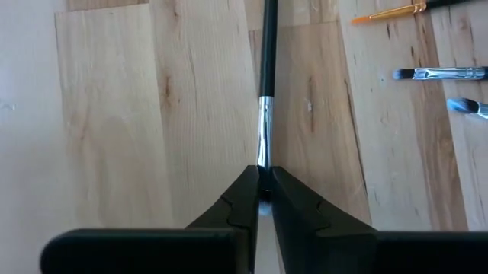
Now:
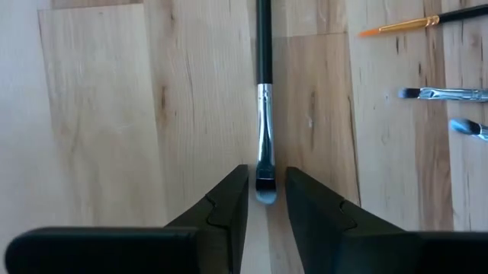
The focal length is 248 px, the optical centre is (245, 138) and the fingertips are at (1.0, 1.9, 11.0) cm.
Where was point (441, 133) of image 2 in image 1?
[440, 112]
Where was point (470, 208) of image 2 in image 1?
[479, 189]
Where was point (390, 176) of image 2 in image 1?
[394, 157]
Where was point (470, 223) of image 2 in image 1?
[481, 205]
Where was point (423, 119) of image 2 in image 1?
[421, 99]
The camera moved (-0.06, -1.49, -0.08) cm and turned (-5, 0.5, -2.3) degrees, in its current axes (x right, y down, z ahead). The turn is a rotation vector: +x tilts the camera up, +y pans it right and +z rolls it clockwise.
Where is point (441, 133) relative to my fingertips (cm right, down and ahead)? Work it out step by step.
Same point in image 1: (440, 112)
Lens distortion: small
With the camera's turn undone = (440, 112) rotated by (5, -0.5, 2.3) degrees = (440, 98)
Parallax in y = 98 - 133 = -35 px
Pixels from centre = 98 - 138 = -40 px
Depth = (focal length * move down - pixels from centre * move ahead) / parallax = (248 * (-1.49) - (-40) * (-0.08)) / (-35) = (-369.52 - 3.2) / (-35) = -372.72 / (-35) = 10.6 cm
Right of the camera = (x - centre x) * depth / focal length = (441 - 245) * 10.6 / 248 = 8.4 cm
Down from the camera = (y - centre y) * depth / focal length = (133 - 138) * 10.6 / 248 = -0.2 cm
From the fingertips = (right, down, depth) - fingertips = (8.4, -0.2, 10.6) - (1.0, 1.9, 11.0) = (7.4, -2.1, -0.4) cm
Would the fingertips close on that exact spot? no
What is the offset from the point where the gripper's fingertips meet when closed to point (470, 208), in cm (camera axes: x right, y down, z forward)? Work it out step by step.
Same point in image 1: (479, 189)
Lens distortion: small
With the camera's turn undone = (479, 189) rotated by (5, -0.5, 2.3) degrees = (470, 176)
Parallax in y = 176 - 208 = -32 px
Pixels from centre = 176 - 138 = 38 px
Depth = (focal length * move down - pixels from centre * move ahead) / parallax = (248 * (-1.49) - 38 * (-0.08)) / (-32) = (-369.52 - (-3.04)) / (-32) = -366.48 / (-32) = 11.5 cm
Right of the camera ≈ 10.6 cm
Down from the camera ≈ 3.3 cm
From the fingertips = (right, down, depth) - fingertips = (10.6, 3.3, 11.5) - (1.0, 1.9, 11.0) = (9.6, 1.4, 0.5) cm
Would the fingertips close on that exact spot? no
